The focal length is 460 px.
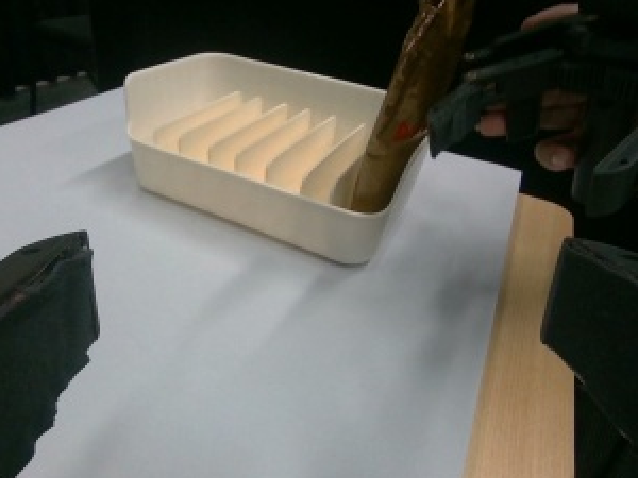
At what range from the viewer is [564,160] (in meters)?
0.284

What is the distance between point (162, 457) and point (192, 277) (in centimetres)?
12.7

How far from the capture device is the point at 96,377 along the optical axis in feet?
0.754

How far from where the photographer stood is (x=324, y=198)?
336 millimetres

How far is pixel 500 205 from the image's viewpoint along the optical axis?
0.456m

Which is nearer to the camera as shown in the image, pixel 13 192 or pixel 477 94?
pixel 477 94

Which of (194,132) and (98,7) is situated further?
(98,7)

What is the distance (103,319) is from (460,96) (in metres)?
0.235

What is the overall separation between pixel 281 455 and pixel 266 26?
3.507 ft

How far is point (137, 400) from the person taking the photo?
0.733 ft

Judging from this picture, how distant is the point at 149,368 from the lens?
24.0cm

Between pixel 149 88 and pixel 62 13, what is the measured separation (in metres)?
2.327

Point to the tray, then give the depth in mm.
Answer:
(252, 205), 334 mm

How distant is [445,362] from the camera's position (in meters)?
0.278

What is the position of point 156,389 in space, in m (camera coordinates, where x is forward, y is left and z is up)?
(0.230, 0.084, -0.077)

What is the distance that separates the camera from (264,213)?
1.094 ft

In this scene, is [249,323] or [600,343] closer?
[600,343]

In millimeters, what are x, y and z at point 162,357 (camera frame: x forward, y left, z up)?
(247, 86, -65)
